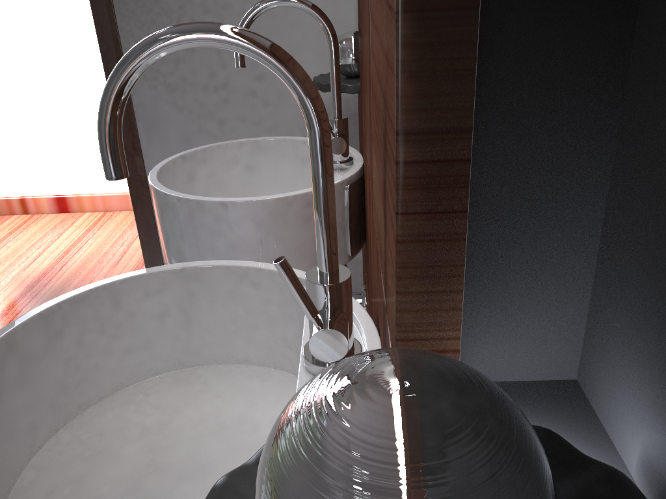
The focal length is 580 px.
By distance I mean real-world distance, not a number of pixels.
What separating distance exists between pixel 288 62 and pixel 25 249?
2.95 metres

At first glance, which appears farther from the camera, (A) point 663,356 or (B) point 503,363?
(B) point 503,363

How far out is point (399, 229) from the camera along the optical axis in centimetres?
32

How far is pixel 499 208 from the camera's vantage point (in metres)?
0.32

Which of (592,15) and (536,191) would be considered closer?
(592,15)

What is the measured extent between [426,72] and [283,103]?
4.28ft

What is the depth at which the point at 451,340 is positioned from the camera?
0.35 meters

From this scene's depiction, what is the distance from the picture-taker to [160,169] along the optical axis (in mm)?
1135

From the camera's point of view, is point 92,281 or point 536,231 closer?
point 536,231

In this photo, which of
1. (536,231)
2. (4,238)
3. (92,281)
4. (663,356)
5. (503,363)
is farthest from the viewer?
(4,238)

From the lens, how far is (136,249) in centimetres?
287

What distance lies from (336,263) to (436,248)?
188 mm

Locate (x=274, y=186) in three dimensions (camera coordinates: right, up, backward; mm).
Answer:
(-136, 147, -1352)

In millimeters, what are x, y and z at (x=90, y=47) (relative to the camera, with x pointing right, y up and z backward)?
(-1266, 1056, -3006)

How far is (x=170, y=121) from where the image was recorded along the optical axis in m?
1.57

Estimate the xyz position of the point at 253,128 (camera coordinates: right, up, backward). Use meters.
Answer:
(-0.22, 0.33, -1.57)

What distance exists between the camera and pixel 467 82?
0.29 meters

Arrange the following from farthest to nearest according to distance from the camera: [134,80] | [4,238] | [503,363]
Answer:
[4,238] > [134,80] > [503,363]

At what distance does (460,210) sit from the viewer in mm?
318

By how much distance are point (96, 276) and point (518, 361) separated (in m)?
2.56

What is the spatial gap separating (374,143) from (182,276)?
0.32m

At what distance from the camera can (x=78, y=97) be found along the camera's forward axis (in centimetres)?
312

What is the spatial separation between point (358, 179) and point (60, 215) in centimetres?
283
